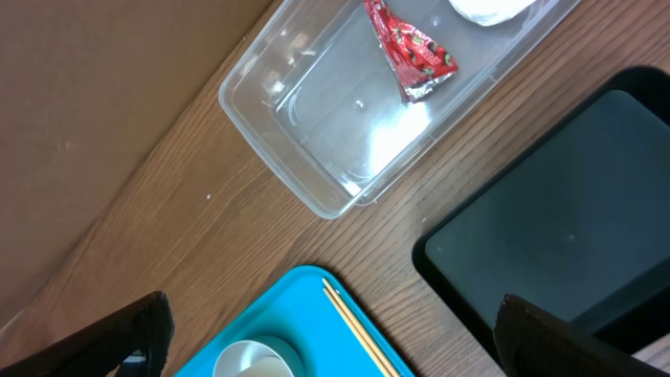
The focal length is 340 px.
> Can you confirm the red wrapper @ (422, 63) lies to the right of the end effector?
yes
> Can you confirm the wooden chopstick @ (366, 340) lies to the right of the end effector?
yes
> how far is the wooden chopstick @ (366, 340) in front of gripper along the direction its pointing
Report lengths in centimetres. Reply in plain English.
To be level with the wooden chopstick @ (366, 340), the gripper must still advance 21.9 centimetres.
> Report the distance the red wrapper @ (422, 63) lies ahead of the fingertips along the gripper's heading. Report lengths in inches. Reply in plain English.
The forward offset of the red wrapper @ (422, 63) from the gripper's fingertips along the gripper's axis is 12.3 inches.
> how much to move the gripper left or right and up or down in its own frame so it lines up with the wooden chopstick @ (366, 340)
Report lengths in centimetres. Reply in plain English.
In the gripper's frame, pointing the fingers straight at the wooden chopstick @ (366, 340) calls for a shift of 4.0 centimetres to the right and 26.2 centimetres down.
